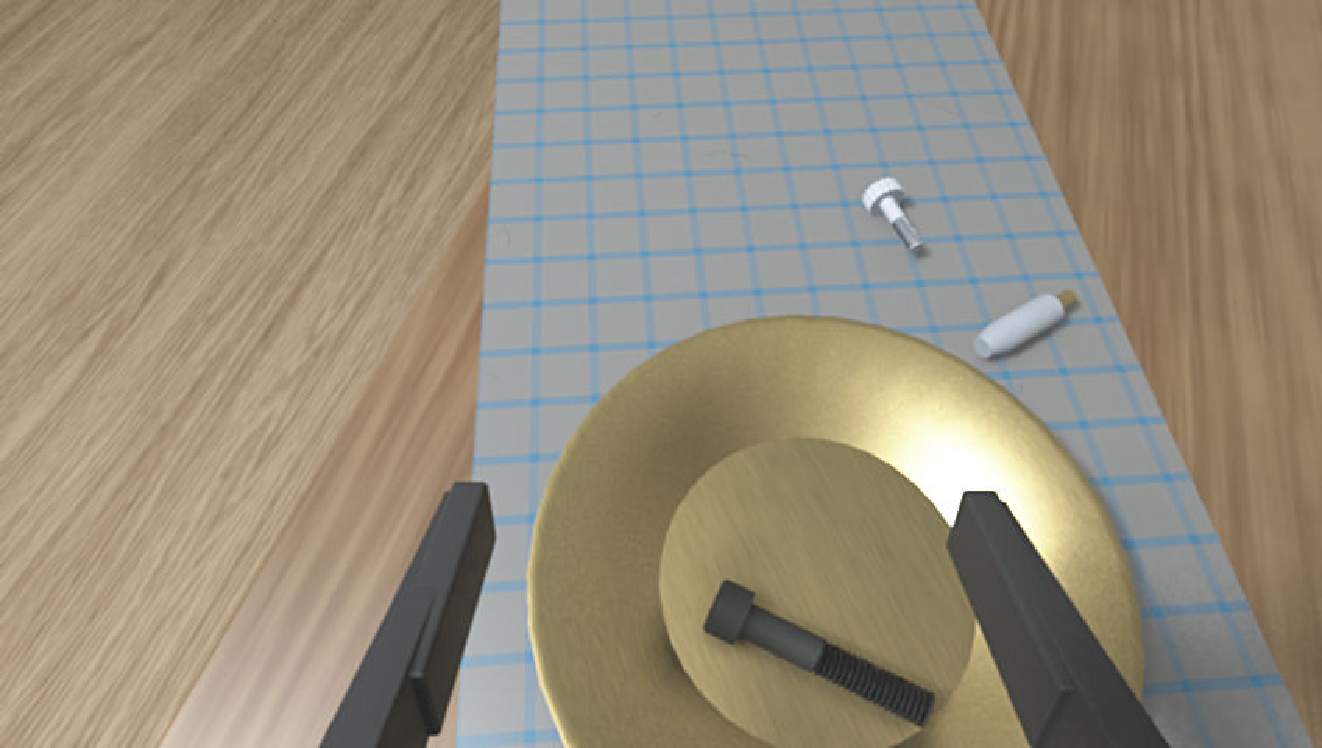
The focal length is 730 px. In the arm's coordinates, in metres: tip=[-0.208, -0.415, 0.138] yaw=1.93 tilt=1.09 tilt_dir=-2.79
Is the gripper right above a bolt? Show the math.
Bolt: pixel (814, 653)
Spot straight below the gripper: (699, 603)
Offset right in the picture ≈ 0.029 m
Offset up in the picture ≈ -0.015 m
Picture right, in the arm's axes = (cos(yaw), sin(yaw)) = (cos(1.93), sin(1.93)) = (-0.352, 0.936)
Picture up, in the arm's axes = (-sin(yaw), cos(yaw)) = (-0.936, -0.352)
Move = offset right · picture right + offset up · picture up = 0.029 · (-0.352, 0.936) + (-0.015) · (-0.936, -0.352) = (0.004, 0.032) m
New position = tip + move = (-0.208, -0.415) + (0.004, 0.032) = (-0.204, -0.383) m
Length of the move = √(0.004² + 0.032²) = 0.032 m
Lined up (within 0.02 m)? 0.032 ≥ 0.02, so no
